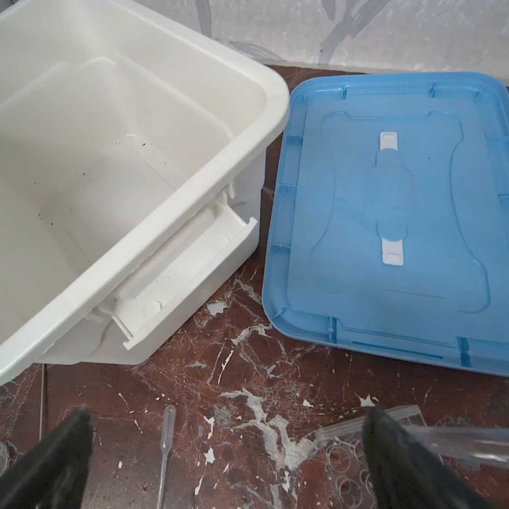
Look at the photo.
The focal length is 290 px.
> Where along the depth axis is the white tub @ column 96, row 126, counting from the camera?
roughly 38.3 cm
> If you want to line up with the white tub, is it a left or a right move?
left
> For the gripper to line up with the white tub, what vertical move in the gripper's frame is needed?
up 6.0 cm
